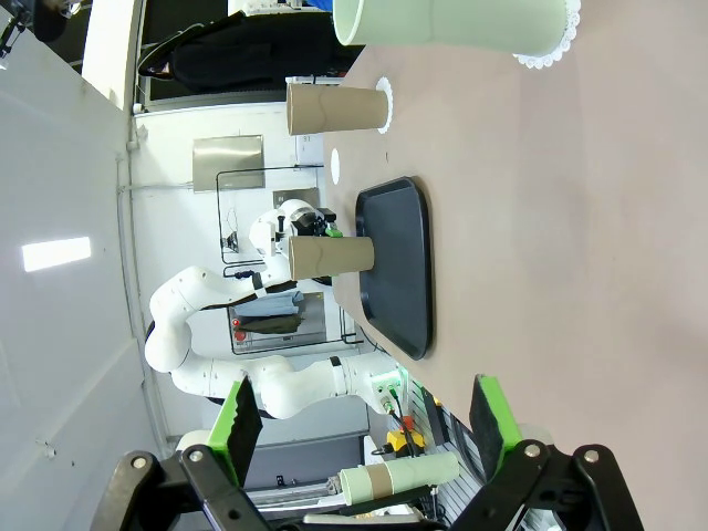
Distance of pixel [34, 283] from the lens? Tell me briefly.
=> Pixel [34, 283] sits 2025 millimeters from the camera.
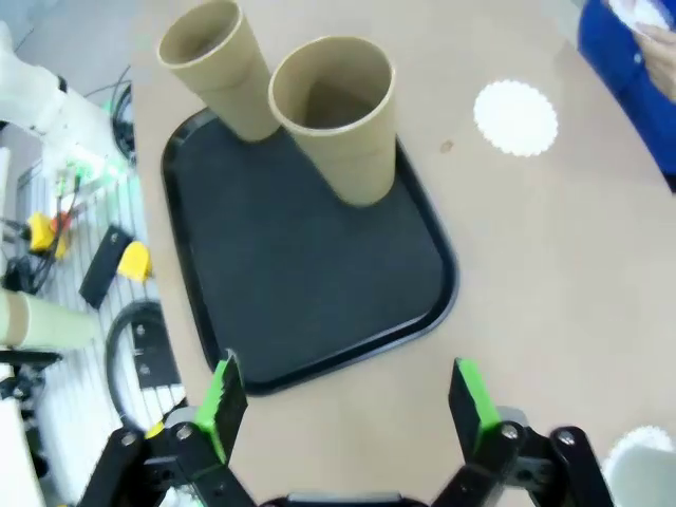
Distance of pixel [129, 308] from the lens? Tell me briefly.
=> Pixel [129, 308] sits 571 millimeters from the camera.
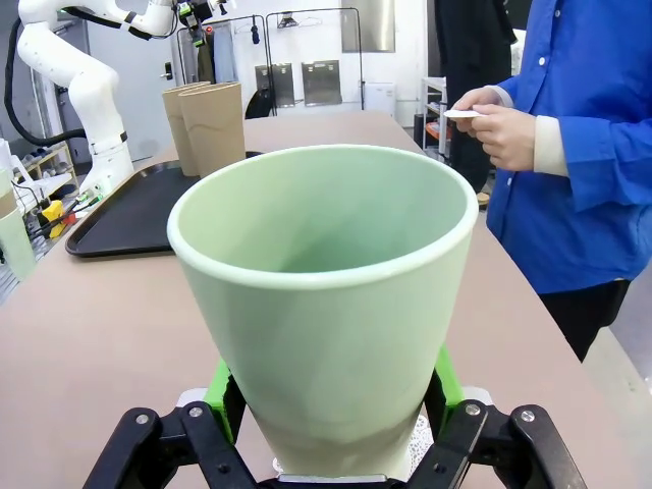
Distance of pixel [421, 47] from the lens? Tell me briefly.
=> Pixel [421, 47] sits 3732 millimeters from the camera.
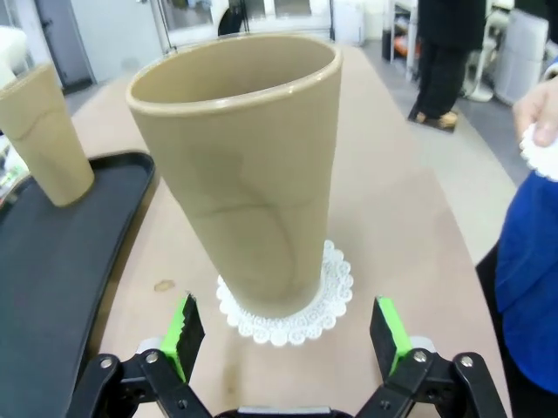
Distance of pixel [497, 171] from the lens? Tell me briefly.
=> Pixel [497, 171] sits 1569 millimeters from the camera.
